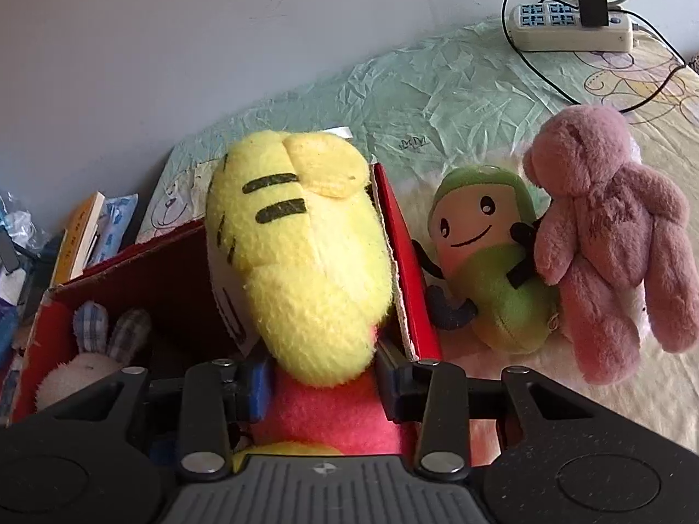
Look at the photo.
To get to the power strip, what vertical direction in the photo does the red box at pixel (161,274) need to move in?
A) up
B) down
A
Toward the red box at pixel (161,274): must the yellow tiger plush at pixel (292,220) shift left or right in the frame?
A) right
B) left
B
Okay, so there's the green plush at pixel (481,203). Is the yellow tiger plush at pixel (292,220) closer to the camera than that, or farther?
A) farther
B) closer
B
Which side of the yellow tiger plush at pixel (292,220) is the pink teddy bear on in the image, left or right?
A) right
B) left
A
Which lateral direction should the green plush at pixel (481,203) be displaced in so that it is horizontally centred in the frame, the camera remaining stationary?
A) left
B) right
A
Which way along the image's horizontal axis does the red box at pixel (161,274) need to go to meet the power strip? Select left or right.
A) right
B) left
A
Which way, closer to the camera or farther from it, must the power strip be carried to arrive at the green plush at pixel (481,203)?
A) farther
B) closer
B
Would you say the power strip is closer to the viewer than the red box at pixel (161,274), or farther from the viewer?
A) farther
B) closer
A
